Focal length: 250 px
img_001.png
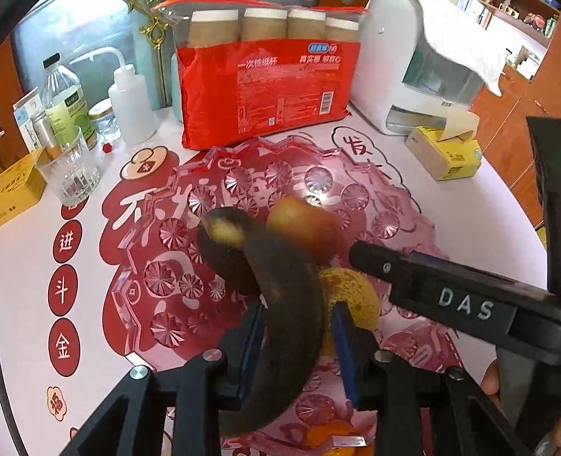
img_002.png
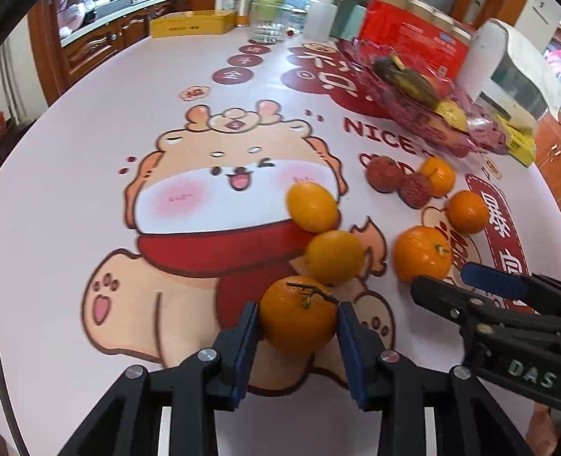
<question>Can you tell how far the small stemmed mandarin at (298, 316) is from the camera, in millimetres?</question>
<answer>102 millimetres.</answer>
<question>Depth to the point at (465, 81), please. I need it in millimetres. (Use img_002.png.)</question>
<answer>422 millimetres.</answer>
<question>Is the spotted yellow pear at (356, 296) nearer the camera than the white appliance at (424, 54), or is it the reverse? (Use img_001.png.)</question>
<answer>The spotted yellow pear.</answer>
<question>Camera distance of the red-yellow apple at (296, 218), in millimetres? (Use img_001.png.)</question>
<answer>206 millimetres.</answer>
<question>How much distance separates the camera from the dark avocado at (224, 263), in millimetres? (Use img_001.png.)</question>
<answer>186 millimetres.</answer>
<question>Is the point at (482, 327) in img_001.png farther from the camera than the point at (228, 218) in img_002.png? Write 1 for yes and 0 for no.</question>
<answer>0</answer>
